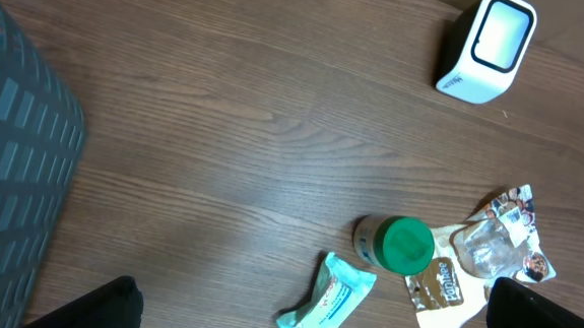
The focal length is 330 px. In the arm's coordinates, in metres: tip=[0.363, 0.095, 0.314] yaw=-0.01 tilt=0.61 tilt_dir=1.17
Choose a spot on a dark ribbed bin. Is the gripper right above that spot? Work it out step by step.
Dark ribbed bin: pixel (30, 134)
Where the gripper would land: (234, 232)
Gap right in the image ≈ -0.165 m
Gap up in the image ≈ 0.082 m
Image right, in the arm's axes = (cos(yaw), sin(yaw)) = (cos(-0.01), sin(-0.01)) = (1.000, -0.010)
Image up, in the arm's axes = (-sin(yaw), cos(yaw)) = (0.010, 1.000)
Move = gap right × image right + gap up × image up = -0.165 × (1.000, -0.010) + 0.082 × (0.010, 1.000) = (-0.164, 0.084) m
Target = tip + move = (0.363, 0.095) + (-0.164, 0.084) = (0.199, 0.179) m
Distance to move = √((-0.164)² + 0.084²) = 0.184 m
Lined up (within 0.02 m)? 0.184 ≥ 0.02, so no
